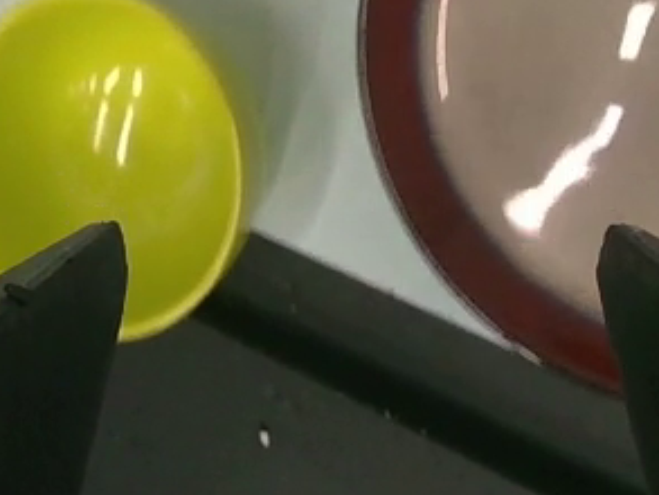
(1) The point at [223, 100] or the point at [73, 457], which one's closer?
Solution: the point at [73, 457]
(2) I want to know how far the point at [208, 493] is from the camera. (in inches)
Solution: 13.8 inches
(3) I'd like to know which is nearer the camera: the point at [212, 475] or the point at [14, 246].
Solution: the point at [14, 246]
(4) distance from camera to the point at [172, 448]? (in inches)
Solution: 13.9 inches
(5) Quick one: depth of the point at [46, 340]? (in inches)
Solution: 4.6 inches
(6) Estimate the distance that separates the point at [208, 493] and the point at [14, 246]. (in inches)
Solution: 4.8 inches
